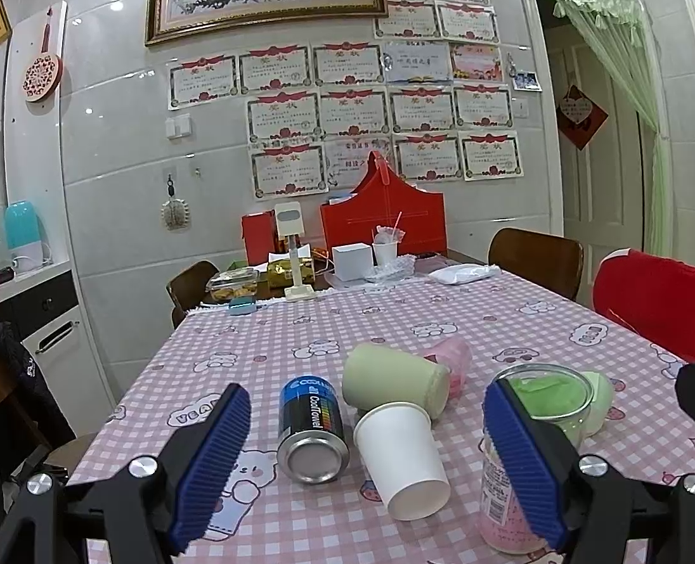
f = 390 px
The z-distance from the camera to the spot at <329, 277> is 113.9 centimetres.
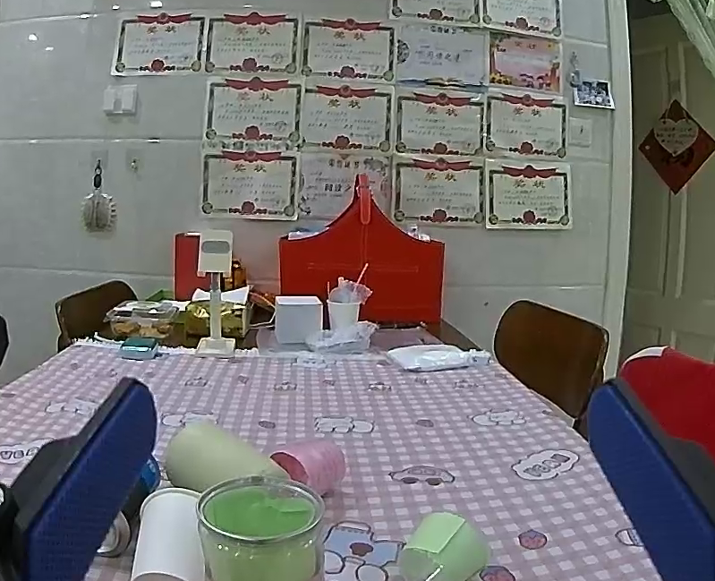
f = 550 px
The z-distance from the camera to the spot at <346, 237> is 136.9 centimetres.
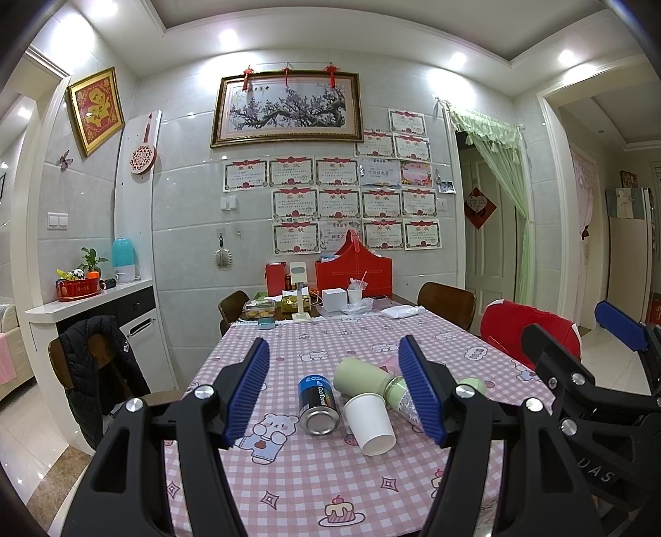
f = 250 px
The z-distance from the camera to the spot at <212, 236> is 143.5 centimetres.
